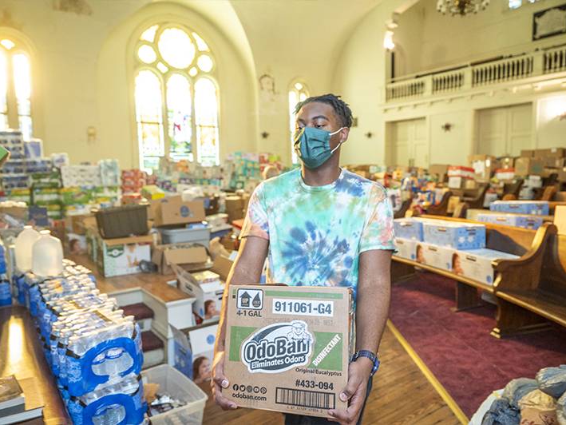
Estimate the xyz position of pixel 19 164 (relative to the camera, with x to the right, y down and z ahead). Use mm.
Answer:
(-3442, -631, 5372)

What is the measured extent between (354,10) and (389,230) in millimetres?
15630

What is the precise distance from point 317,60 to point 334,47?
34.2 inches

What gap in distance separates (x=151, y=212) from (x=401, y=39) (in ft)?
46.8

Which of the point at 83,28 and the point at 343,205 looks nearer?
the point at 343,205

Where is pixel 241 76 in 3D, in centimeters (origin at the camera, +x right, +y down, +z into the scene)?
(-148, -485, 1474)

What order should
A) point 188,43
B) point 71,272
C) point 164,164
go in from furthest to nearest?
point 188,43 > point 164,164 > point 71,272

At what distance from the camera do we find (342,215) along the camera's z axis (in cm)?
123

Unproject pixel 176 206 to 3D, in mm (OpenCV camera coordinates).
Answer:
(-1049, -58, 4046)

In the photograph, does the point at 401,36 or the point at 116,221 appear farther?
the point at 401,36

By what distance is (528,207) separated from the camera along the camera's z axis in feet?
16.2

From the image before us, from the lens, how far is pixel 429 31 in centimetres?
1610

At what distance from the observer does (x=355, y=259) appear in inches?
48.2

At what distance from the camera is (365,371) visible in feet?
3.42

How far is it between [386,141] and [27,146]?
41.6ft

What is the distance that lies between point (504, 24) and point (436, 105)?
11.2ft

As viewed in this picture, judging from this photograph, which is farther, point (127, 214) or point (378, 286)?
point (127, 214)

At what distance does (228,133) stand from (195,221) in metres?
10.8

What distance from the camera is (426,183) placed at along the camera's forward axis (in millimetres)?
8573

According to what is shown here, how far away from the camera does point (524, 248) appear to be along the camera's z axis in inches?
142

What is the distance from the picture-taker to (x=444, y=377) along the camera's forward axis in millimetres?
2722

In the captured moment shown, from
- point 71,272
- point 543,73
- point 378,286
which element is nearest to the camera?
point 378,286

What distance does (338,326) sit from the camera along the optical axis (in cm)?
102
